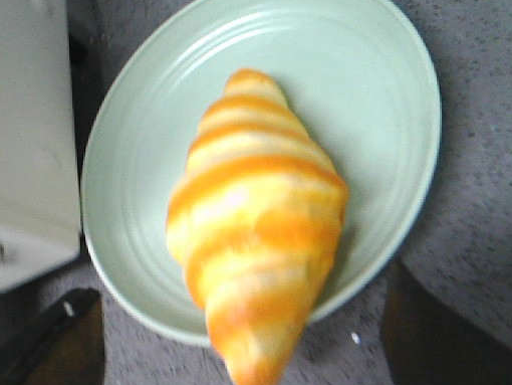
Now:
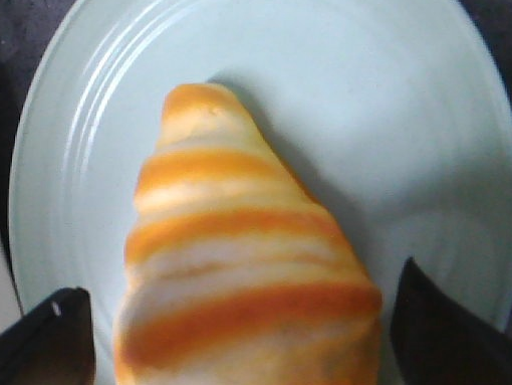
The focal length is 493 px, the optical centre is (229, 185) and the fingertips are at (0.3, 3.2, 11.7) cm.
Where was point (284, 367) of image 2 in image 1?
[287, 199]
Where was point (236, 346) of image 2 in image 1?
[261, 181]
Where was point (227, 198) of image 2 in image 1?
[266, 119]
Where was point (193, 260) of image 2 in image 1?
[240, 143]
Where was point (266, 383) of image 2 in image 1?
[275, 205]
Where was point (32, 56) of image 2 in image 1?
[125, 48]
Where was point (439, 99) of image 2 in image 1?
[403, 102]
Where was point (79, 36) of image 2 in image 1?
[176, 33]
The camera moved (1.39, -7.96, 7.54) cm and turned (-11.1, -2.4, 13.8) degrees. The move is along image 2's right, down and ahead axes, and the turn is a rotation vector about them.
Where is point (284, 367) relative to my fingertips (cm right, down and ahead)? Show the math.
Match in image 1: (287, 199)
Lens distortion: small
Corrected for the turn = (287, 199) rotated by (11.1, 2.4, -13.8) degrees = (299, 86)
Parallax in y = 86 - 367 = -281 px
Pixels from centre = 86 - 185 = -99 px
Depth = (focal length * move down - pixels from centre * move ahead) / parallax = (493 * (-7.96) - (-99) * 7.54) / (-281) = (-3924.28 - (-746.46)) / (-281) = -3177.82 / (-281) = 11.3 cm
Right of the camera = (x - centre x) * depth / focal length = (284 - 229) * 11.3 / 493 = 1.3 cm
Down from the camera = (y - centre y) * depth / focal length = (367 - 185) * 11.3 / 493 = 4.2 cm
Offset = (right, down, depth) - fingertips = (1.3, 4.2, 11.3) - (0.3, 3.2, 11.7) = (1.0, 1.0, -0.4) cm
Would closing now pinch that exact spot? yes
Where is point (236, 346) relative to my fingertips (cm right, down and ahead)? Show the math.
Match in image 1: (261, 181)
Lens distortion: small
Corrected for the turn = (261, 181) rotated by (11.1, 2.4, -13.8) degrees = (269, 75)
Parallax in y = 75 - 346 = -271 px
Pixels from centre = 75 - 185 = -110 px
Depth = (focal length * move down - pixels from centre * move ahead) / parallax = (493 * (-7.96) - (-110) * 7.54) / (-271) = (-3924.28 - (-829.4)) / (-271) = -3094.88 / (-271) = 11.4 cm
Right of the camera = (x - centre x) * depth / focal length = (236 - 229) * 11.4 / 493 = 0.2 cm
Down from the camera = (y - centre y) * depth / focal length = (346 - 185) * 11.4 / 493 = 3.7 cm
Offset = (right, down, depth) - fingertips = (0.2, 3.7, 11.4) - (0.3, 3.2, 11.7) = (-0.1, 0.5, -0.3) cm
Would closing now pinch that exact spot? yes
